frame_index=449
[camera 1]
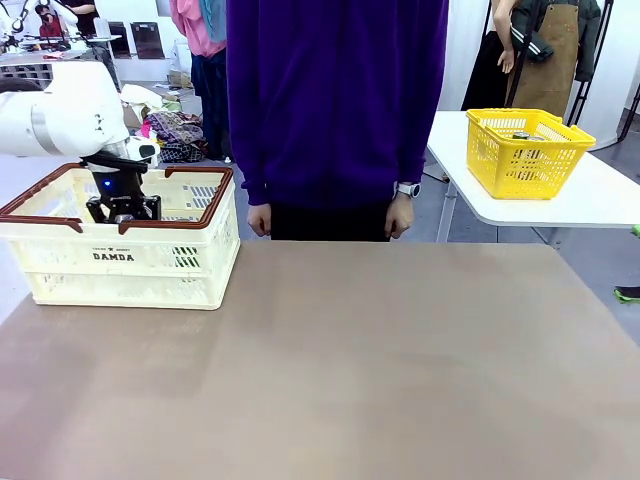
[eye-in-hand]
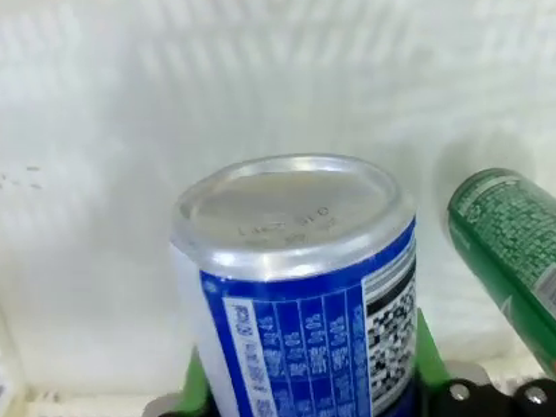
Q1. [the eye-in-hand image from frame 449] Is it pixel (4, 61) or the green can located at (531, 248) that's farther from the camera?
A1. Pixel (4, 61)

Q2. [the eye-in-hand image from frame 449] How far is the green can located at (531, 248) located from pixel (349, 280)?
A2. Around 4.3 inches

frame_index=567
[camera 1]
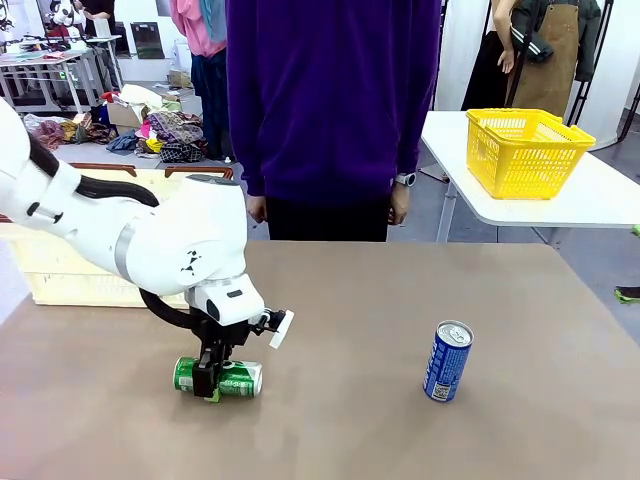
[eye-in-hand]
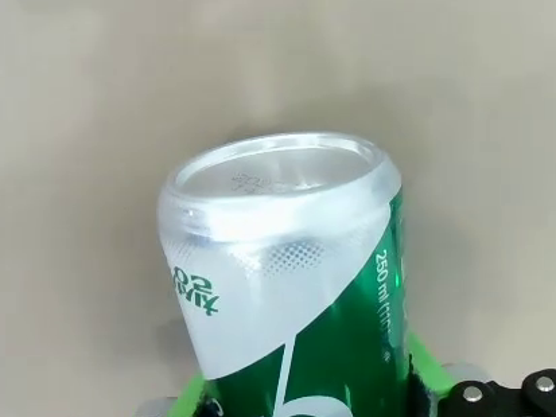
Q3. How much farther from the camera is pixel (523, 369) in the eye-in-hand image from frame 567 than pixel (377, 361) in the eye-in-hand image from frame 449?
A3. 3.6 inches

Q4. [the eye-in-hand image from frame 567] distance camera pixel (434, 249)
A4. Around 5.9 inches

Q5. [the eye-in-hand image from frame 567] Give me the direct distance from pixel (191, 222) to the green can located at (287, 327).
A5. Around 1.0 inches

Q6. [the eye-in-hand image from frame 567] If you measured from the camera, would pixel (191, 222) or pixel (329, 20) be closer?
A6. Pixel (191, 222)

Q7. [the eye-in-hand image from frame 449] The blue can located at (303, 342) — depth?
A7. Around 3.6 inches

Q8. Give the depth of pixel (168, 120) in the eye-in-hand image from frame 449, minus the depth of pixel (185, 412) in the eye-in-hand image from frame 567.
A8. 4.2 inches

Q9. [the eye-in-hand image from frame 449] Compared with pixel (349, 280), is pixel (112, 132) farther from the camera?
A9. Yes

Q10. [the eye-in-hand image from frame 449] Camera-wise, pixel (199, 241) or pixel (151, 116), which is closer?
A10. Pixel (199, 241)

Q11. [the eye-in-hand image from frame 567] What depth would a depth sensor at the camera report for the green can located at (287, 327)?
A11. Around 3.5 inches

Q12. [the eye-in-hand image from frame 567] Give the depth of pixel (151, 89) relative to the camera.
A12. Around 4.5 inches

